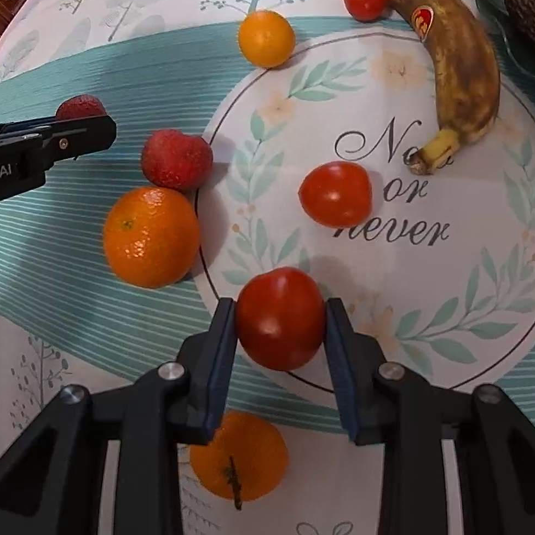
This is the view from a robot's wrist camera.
Question: If a card slides sideways across the lens and the bumpy red fruit at x=176, y=161 is still visible after the red tomato at x=279, y=306 is hidden, which side did the card come from, left or right?
Answer: Right

Question: If the photo were rotated 90 degrees counterclockwise, would the red tomato at x=279, y=306 appear above or below the bumpy red fruit at x=176, y=161?
Answer: Above

